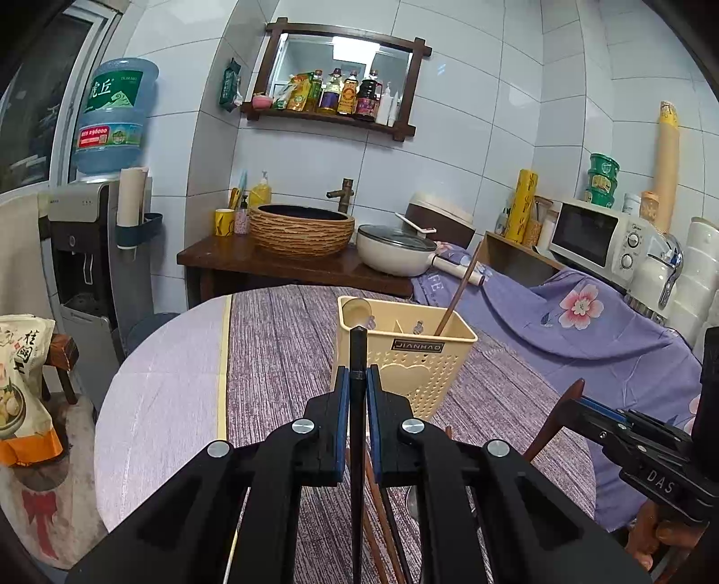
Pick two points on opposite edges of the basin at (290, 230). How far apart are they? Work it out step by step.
Physical size ≈ 35.0 cm
Edge pixels: (249, 227), (352, 233)
Size in the image = sqrt((352 - 249)^2 + (233 - 227)^2) = 103 px
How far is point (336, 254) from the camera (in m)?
1.021
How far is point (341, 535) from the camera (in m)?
0.188
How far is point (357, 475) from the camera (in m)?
0.118
